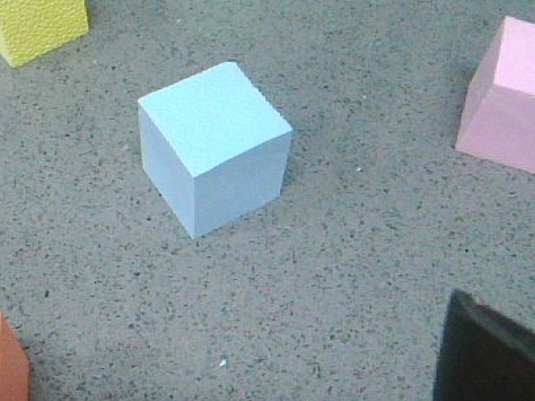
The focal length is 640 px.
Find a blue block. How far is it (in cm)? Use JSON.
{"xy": [216, 143], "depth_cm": 32.1}
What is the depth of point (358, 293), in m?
0.344
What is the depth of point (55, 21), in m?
0.424
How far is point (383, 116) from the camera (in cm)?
41.4
